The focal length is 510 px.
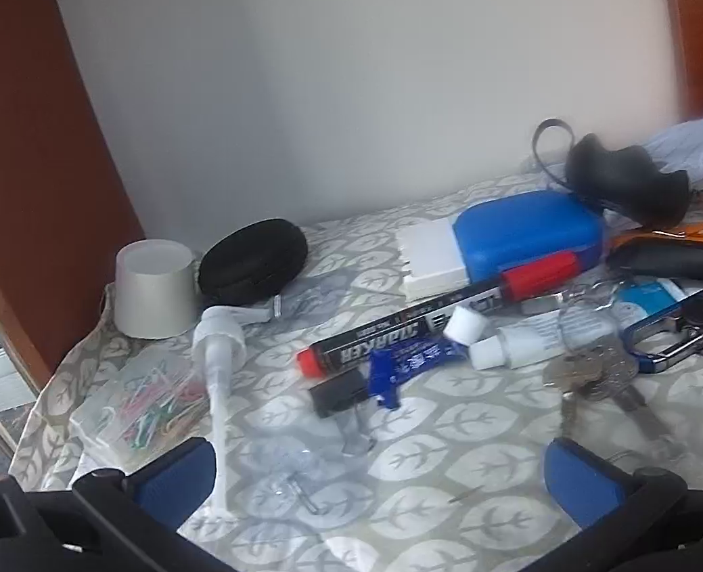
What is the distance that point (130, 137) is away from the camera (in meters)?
0.37

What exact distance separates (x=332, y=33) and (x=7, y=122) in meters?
0.23

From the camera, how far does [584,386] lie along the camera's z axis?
0.15 meters

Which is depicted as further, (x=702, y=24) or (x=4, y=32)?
(x=702, y=24)

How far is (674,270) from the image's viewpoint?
0.562 feet

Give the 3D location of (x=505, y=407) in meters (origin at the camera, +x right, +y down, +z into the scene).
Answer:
(0.049, 0.038, 0.152)

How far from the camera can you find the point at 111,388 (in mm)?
198

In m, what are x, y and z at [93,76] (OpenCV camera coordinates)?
(-0.200, -0.167, 0.333)

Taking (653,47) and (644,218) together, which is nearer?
(644,218)

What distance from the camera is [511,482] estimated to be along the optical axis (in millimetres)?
126

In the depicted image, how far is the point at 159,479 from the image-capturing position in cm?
9.7

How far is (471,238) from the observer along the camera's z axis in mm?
215

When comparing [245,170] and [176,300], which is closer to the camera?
[176,300]

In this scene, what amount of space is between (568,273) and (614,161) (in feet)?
0.17

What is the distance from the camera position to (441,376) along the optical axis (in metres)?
0.17

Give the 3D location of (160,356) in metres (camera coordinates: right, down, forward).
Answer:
(-0.087, 0.030, 0.216)

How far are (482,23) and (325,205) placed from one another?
19.0 cm

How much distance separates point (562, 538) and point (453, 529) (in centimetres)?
2.9

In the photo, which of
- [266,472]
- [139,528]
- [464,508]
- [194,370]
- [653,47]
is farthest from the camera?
[653,47]

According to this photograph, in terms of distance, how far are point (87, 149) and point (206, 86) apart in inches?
4.23

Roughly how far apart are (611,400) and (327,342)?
10.5 cm

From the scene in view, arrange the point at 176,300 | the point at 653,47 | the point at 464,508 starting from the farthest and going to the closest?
the point at 653,47 > the point at 176,300 > the point at 464,508

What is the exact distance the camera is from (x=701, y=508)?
6.8 centimetres
